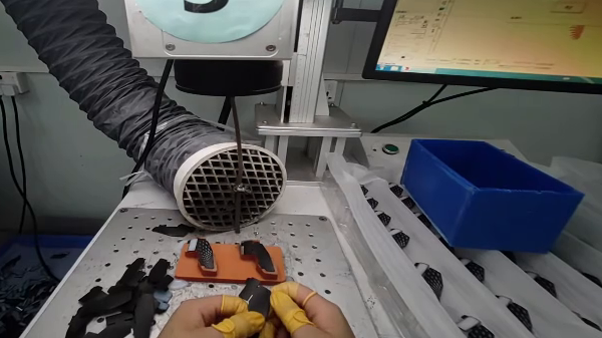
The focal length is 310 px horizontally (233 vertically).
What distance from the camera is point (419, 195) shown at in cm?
50.1

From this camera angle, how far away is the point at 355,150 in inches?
30.41

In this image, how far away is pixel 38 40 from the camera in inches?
15.95

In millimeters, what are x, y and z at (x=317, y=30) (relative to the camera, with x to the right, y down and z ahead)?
(28, -276, 451)

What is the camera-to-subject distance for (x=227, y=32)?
6.27 inches

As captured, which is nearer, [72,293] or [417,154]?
[72,293]

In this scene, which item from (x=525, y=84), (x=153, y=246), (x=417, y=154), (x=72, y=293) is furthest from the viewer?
(x=525, y=84)

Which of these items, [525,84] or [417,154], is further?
[525,84]

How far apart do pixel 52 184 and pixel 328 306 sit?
1277 millimetres

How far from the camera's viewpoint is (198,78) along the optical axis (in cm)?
21.2

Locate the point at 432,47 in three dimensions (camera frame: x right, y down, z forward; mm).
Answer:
(187, -233, 469)

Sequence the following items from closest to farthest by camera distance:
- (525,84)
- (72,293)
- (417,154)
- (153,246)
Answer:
1. (72,293)
2. (153,246)
3. (417,154)
4. (525,84)

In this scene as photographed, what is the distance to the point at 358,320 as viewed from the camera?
0.373 m

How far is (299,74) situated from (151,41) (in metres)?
0.364

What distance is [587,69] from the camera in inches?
20.10

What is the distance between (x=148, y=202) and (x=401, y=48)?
19.83 inches

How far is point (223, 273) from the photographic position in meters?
0.379

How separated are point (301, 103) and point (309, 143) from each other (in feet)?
0.626

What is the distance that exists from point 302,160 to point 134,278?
17.64 inches

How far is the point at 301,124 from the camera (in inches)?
21.97

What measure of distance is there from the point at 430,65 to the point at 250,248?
424mm

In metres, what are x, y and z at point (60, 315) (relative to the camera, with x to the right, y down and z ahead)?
(-0.235, 0.189, 0.305)
